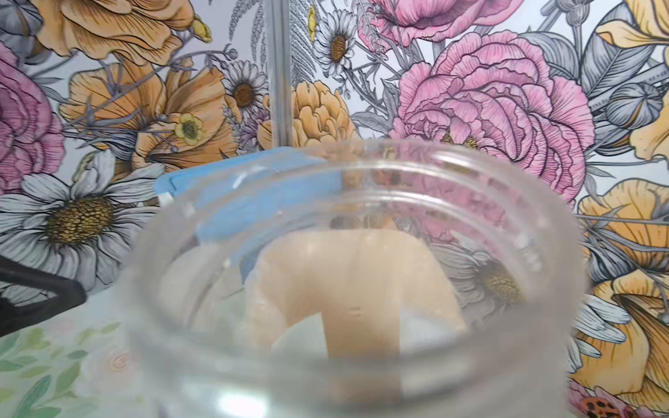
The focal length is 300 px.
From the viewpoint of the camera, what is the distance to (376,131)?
24.33 inches

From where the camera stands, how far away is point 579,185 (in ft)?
1.290

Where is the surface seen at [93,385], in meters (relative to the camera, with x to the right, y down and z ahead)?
(-0.359, 0.248, 0.486)

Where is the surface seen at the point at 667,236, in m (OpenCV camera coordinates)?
(0.429, 0.032, 0.342)

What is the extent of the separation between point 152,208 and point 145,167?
0.087 meters

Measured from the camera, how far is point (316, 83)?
0.693m

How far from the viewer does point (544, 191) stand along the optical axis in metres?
0.411

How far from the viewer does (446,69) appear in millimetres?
472

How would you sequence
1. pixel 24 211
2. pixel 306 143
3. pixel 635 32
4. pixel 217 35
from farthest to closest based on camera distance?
pixel 306 143 → pixel 217 35 → pixel 24 211 → pixel 635 32

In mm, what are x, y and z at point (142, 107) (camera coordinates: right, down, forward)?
(-347, -174, 588)

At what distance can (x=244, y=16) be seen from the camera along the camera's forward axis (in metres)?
0.643

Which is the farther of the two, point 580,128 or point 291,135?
point 291,135

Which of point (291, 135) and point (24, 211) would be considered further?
point (291, 135)

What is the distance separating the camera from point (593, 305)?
1.398ft

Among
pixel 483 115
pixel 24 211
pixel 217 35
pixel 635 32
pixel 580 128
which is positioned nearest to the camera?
pixel 635 32

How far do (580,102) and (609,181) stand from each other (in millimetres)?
107

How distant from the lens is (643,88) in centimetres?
31.7

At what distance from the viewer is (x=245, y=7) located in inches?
25.10

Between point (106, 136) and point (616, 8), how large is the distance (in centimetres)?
77.0

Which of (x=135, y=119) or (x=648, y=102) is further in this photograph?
(x=135, y=119)

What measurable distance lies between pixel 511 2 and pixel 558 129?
17.2 cm

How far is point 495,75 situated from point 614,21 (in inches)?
5.39

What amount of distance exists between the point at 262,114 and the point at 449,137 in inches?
18.14
